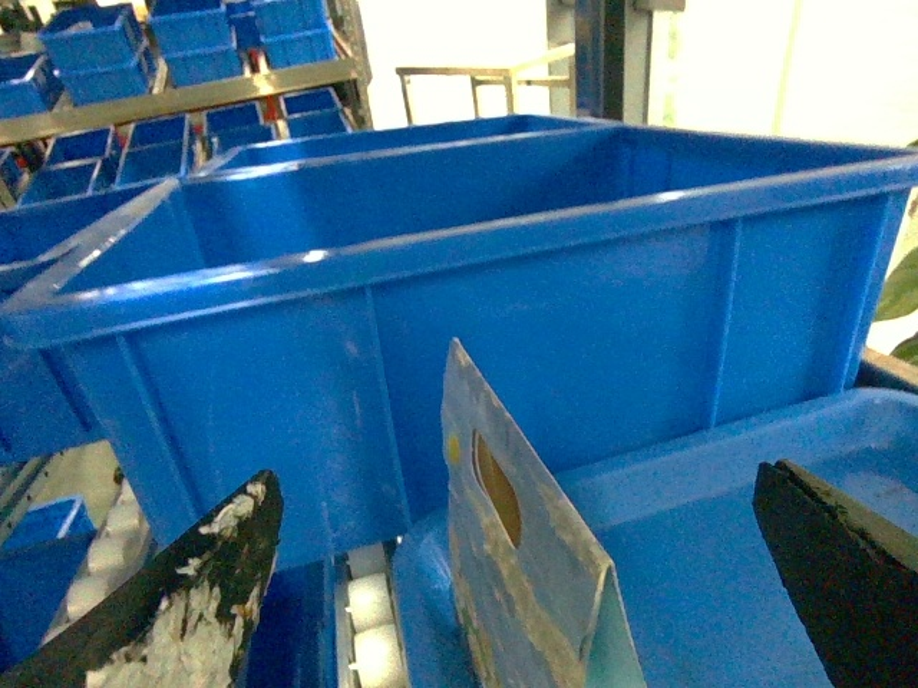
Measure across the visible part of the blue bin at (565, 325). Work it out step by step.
Physical span ≈ 43.0 cm
Opposite edges: (86, 394), (881, 280)
Span in pixels = √((881 − 86)² + (394 − 280)²) = 803 px
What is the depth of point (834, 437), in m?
0.358
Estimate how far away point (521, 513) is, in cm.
15.9
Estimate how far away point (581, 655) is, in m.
0.132
